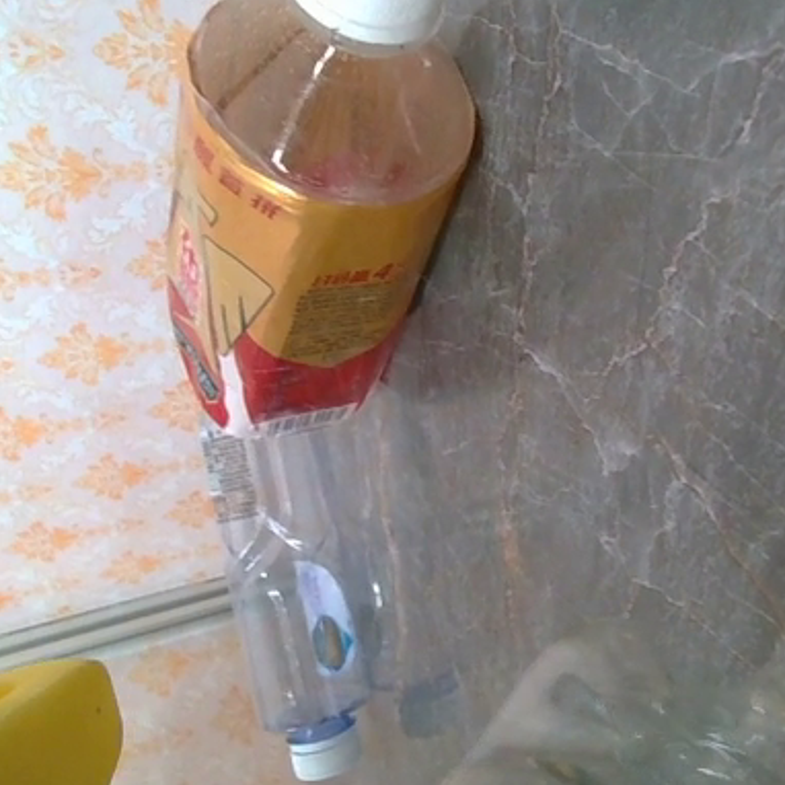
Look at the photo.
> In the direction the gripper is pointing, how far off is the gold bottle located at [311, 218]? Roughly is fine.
10cm
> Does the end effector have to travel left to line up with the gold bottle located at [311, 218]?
Yes
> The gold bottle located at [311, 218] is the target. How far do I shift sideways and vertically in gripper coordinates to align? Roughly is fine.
4cm left / 3cm up
